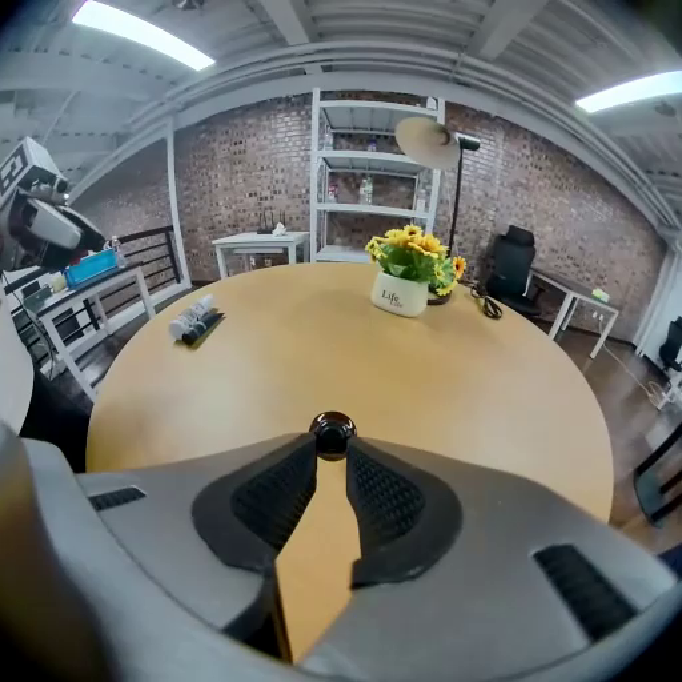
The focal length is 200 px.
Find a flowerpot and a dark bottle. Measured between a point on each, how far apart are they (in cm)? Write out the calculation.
Flowerpot: at (398, 296), depth ~ 40.8 cm
Dark bottle: at (331, 436), depth ~ 10.7 cm
Offset in the image plane ~ 19.6 cm
Depth offset = 40.8 - 10.7 = 30.1 cm
Straight-line distance = sqrt(offset in the image plane**2 + depth offset**2) = sqrt(19.6**2 + 30.1**2) = 35.9 cm
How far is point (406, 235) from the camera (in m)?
0.35
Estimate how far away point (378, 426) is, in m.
0.20
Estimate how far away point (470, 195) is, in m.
1.67
